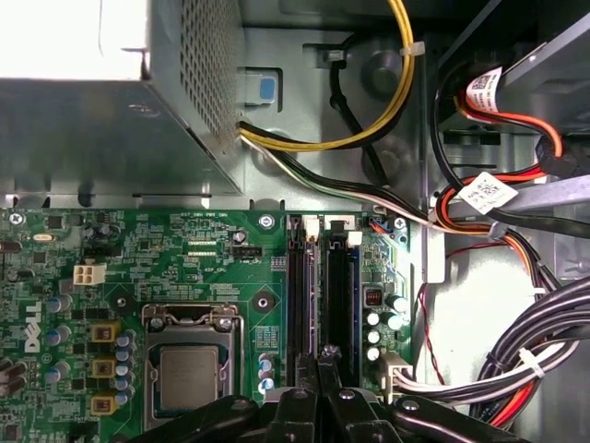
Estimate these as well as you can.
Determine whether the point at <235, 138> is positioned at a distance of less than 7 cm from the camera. no
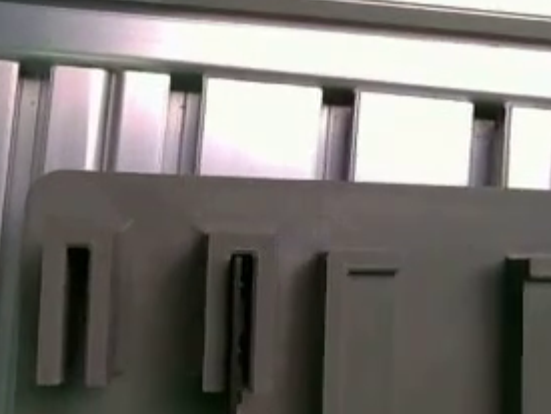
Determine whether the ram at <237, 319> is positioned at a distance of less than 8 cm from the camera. no
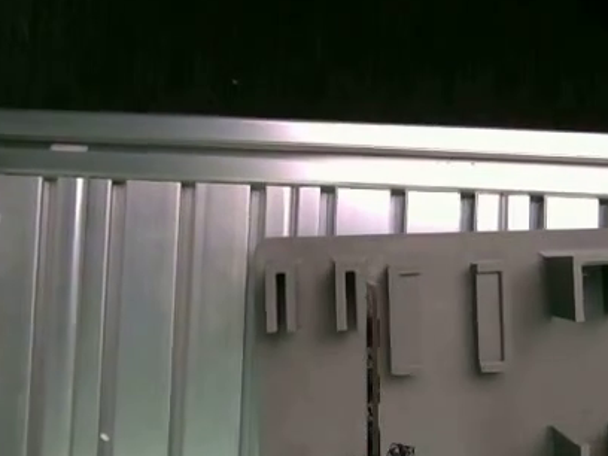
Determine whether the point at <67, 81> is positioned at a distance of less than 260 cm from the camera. yes
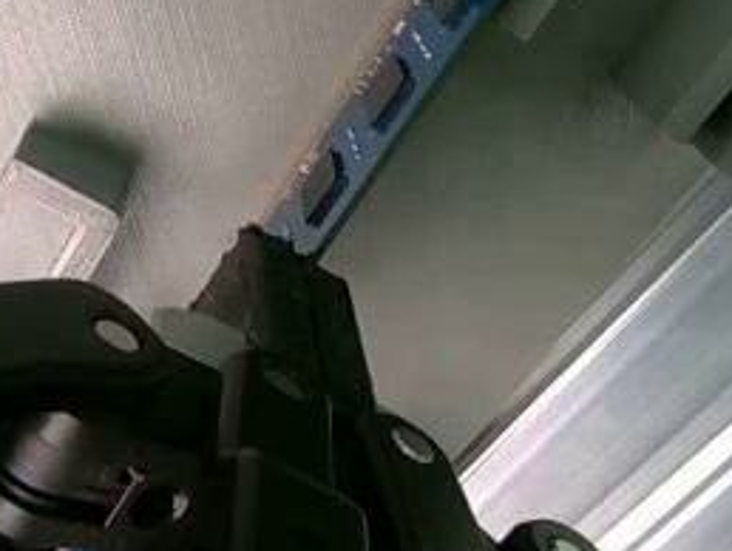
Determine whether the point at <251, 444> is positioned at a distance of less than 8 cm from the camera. no
